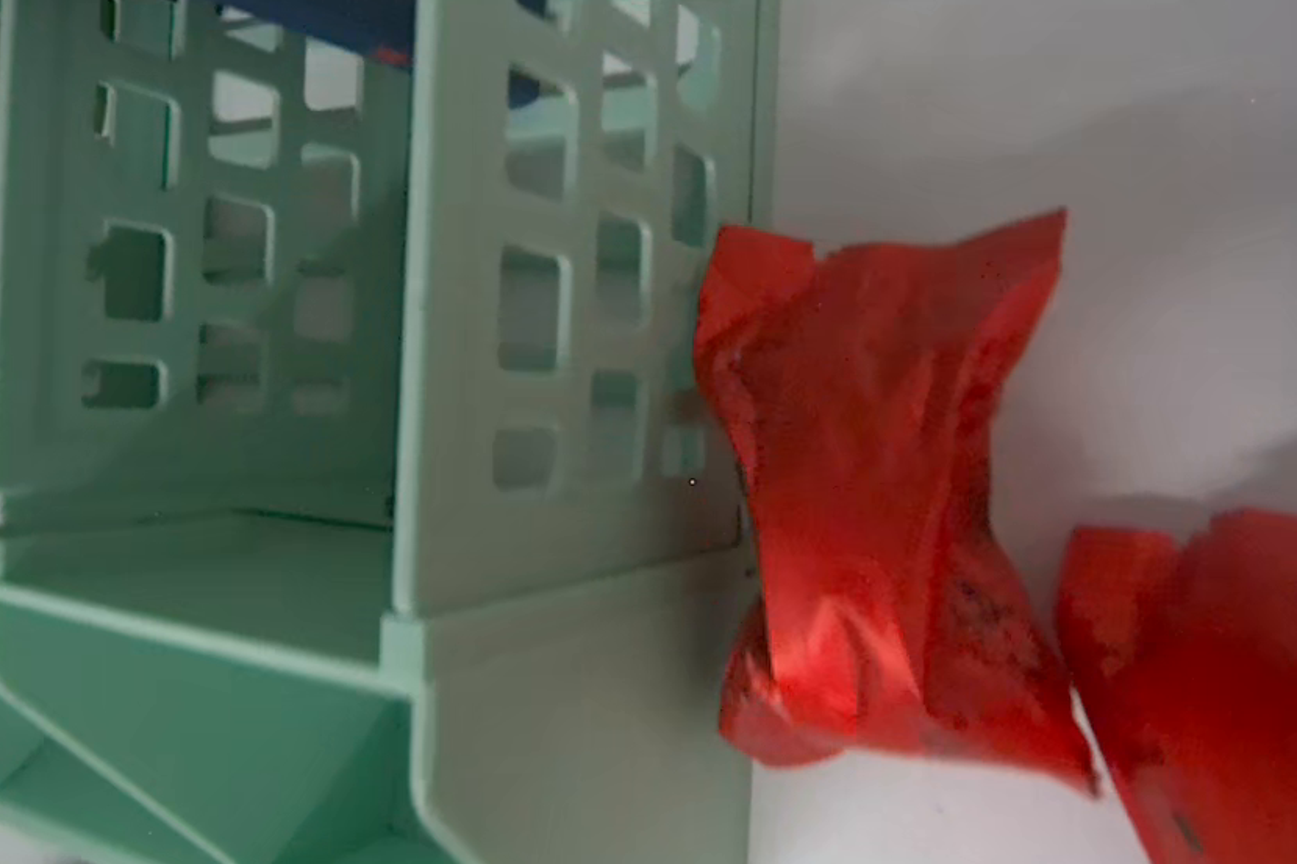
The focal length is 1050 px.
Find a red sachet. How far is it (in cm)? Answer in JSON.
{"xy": [855, 357], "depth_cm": 14.2}
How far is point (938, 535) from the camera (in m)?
0.130
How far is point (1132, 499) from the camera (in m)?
0.157
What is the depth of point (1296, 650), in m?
0.120
